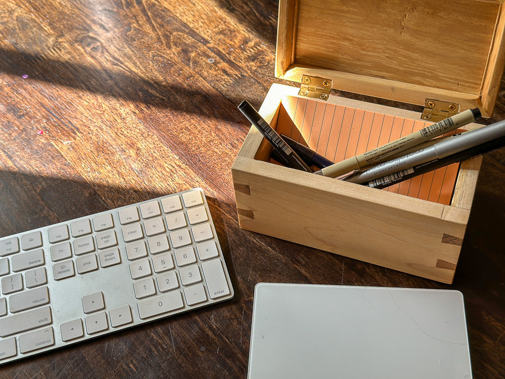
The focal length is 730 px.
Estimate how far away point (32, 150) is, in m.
0.668
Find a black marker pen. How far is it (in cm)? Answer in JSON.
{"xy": [273, 138], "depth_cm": 57.3}
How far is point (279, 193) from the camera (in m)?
0.558
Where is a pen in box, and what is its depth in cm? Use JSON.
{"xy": [400, 144], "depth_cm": 55.9}
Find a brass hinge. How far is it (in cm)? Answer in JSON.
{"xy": [439, 110], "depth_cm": 58.8}
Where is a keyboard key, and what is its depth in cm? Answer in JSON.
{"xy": [160, 304], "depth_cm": 56.8}
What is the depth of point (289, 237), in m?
0.598
